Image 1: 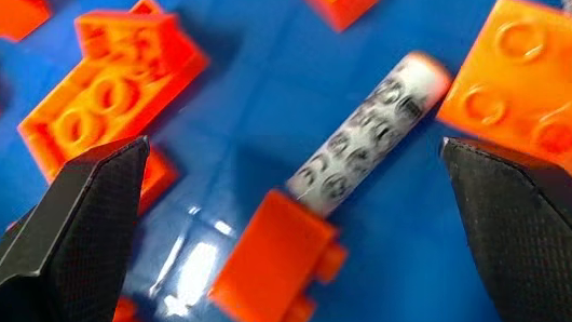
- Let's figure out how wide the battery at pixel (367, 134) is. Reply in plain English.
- Around 0.5 inches across.
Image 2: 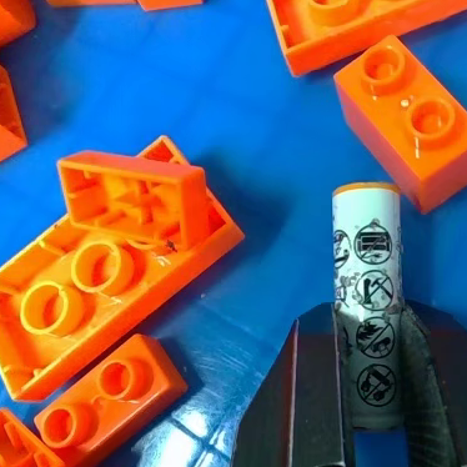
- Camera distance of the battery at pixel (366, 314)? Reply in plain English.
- Depth: 3.6 inches.
